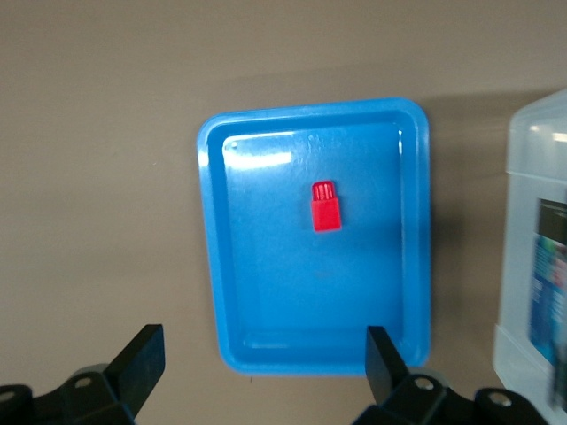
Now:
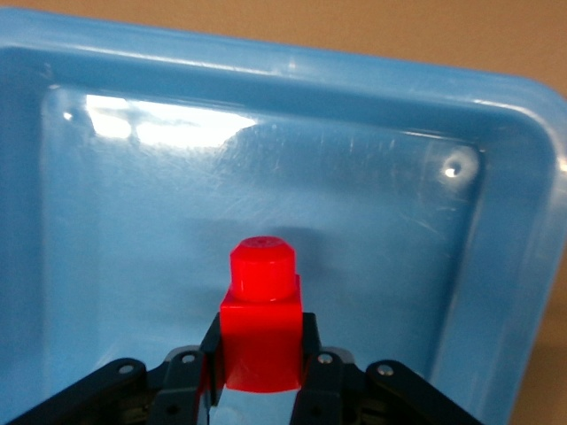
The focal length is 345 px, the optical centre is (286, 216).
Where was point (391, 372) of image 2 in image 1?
on the gripper
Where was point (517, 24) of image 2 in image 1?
[395, 80]
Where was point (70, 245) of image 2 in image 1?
[239, 199]
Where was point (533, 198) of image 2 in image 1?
[413, 141]
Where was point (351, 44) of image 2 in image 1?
[335, 99]
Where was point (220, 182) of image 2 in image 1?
[295, 161]
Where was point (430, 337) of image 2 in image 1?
[395, 210]
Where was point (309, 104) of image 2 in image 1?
[324, 124]
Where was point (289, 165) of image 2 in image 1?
[321, 149]
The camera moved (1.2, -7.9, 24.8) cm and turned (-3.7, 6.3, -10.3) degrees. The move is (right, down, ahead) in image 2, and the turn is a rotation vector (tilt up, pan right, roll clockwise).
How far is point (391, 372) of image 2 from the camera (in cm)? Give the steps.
In image 1: it moves with the camera, so can't triangulate
Estimated depth ≈ 10.7 cm
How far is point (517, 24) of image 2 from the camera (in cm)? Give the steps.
In image 1: (395, 80)
Lens distortion: small
Without the rotation = (395, 80) rotated by (3.7, -6.3, 10.3) degrees = (381, 77)
Disparity in x = 381 − 517 = -136 px
Pixels from centre = 381 − 286 = 95 px
Depth = (focal length × move right − pixels from centre × move ahead) / disparity = (345 × 1.2 − 95 × 24.8) / (-136) = (414 − 2356) / (-136) = -1942 / (-136) = 14.3 cm
